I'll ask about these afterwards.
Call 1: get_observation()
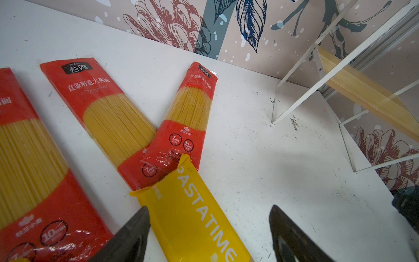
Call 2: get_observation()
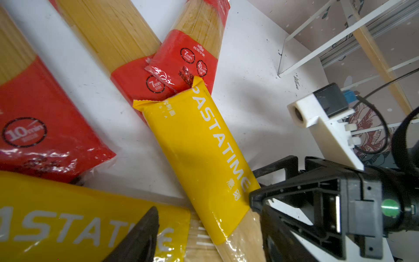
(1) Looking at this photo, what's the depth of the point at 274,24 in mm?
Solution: About 503mm.
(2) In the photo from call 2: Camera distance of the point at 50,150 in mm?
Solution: About 111mm.
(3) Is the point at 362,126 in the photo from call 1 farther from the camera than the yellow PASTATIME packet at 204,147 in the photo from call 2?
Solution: Yes.
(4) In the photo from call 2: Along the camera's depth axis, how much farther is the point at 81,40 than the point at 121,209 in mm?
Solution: About 37mm.
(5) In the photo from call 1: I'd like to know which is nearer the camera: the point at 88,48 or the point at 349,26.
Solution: The point at 88,48.
